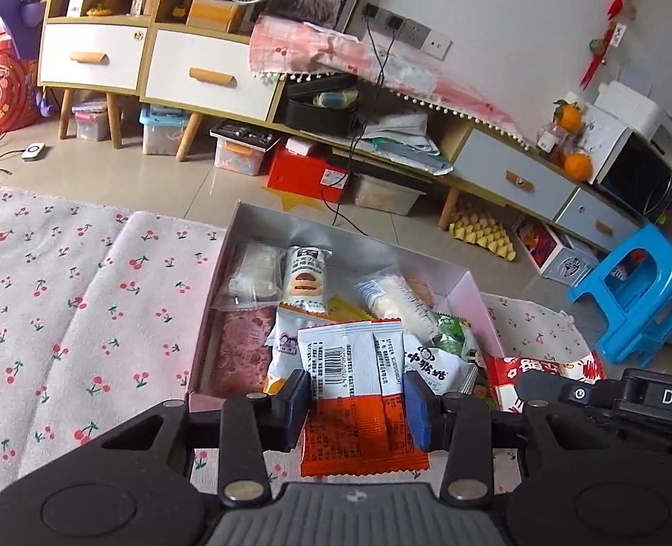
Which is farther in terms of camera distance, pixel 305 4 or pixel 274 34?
pixel 305 4

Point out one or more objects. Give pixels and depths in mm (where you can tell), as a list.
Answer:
- red box (307, 169): 1054 mm
- orange-and-white snack packet (353, 353): 151 mm
- blue plastic stool (639, 297)
- cherry-print cloth (63, 312): 232 mm
- low wooden cabinet (165, 62): 815 mm
- shallow pink box (476, 297): 367 mm

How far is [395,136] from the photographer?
1.015 m

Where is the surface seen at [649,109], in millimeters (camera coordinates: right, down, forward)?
(1015, -558, 835)

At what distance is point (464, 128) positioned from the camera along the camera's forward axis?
99.7 centimetres

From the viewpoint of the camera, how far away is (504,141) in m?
1.000

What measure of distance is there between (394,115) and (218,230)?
0.848 metres

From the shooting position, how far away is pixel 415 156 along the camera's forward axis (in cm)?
102.4

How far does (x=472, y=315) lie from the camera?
1.198 ft

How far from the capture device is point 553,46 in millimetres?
1016

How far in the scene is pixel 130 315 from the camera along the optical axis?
0.255 metres

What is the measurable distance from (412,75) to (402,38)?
0.799ft

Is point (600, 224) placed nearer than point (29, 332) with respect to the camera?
No

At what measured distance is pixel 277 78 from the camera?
879 millimetres

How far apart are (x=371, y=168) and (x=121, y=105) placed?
0.803 metres

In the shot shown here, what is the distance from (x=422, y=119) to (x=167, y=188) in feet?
2.433

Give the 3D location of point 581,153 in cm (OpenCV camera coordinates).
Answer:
(83.4, -42.4, 106.2)

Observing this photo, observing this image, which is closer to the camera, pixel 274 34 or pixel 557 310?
pixel 274 34
